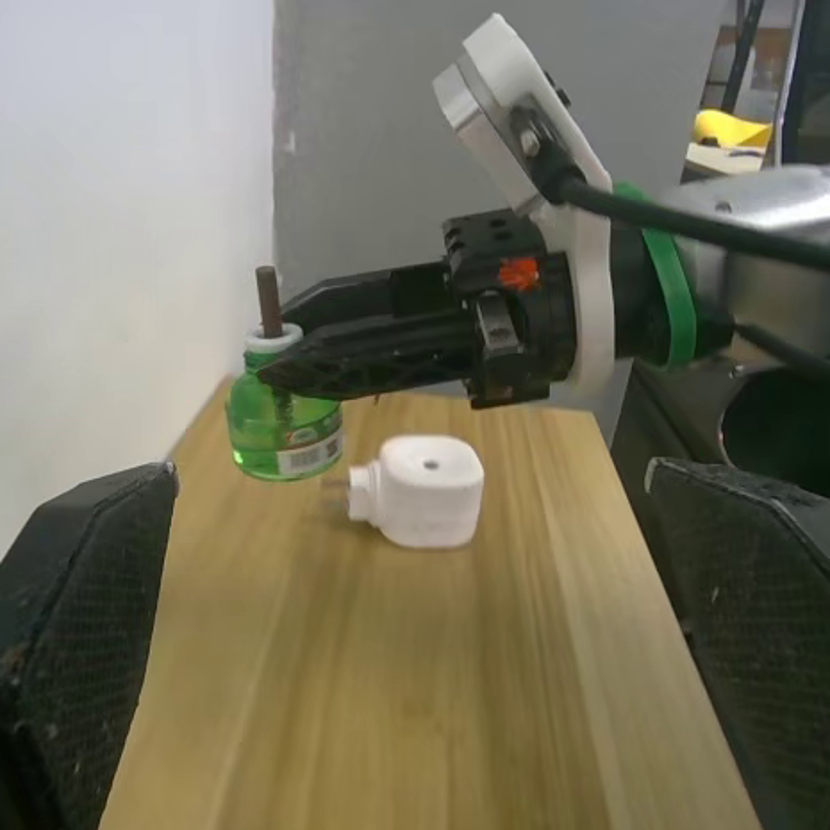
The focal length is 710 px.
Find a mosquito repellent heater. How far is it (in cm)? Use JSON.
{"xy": [415, 489], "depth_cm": 37.2}
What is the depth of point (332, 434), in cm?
26.3
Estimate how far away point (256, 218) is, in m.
0.650
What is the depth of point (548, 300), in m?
0.224
